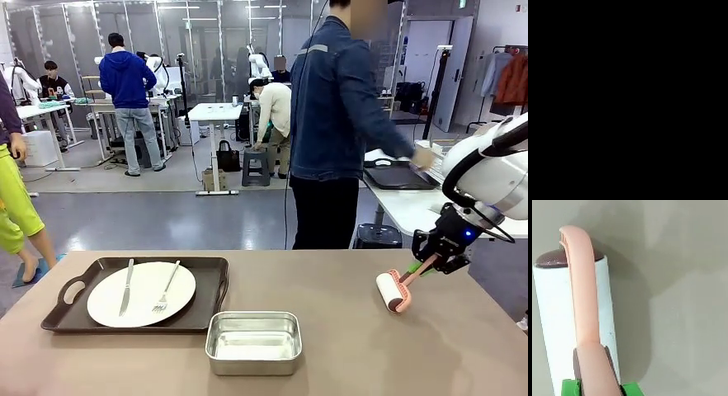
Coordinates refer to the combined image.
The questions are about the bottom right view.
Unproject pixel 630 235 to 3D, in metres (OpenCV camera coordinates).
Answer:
(0.000, -0.038, 0.222)

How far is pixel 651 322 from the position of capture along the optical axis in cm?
23.8

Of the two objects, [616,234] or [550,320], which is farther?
[616,234]

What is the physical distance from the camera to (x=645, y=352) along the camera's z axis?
247 mm

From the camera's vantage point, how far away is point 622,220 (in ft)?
0.72

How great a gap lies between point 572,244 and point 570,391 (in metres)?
0.07

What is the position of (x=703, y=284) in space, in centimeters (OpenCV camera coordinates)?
(4.5, -0.9, 21.9)

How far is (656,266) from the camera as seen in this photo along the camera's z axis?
0.736 ft

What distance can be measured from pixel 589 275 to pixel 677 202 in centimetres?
7.5

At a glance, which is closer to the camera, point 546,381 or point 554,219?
point 554,219

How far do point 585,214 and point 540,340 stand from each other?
0.336ft

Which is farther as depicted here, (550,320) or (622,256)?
(622,256)

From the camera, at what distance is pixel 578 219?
22.6 centimetres

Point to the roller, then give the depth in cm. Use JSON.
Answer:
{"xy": [576, 320], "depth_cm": 17.2}

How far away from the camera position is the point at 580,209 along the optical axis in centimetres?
22.4

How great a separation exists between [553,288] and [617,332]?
0.239ft

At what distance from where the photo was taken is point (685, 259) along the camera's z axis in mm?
218

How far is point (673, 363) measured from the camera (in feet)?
0.80
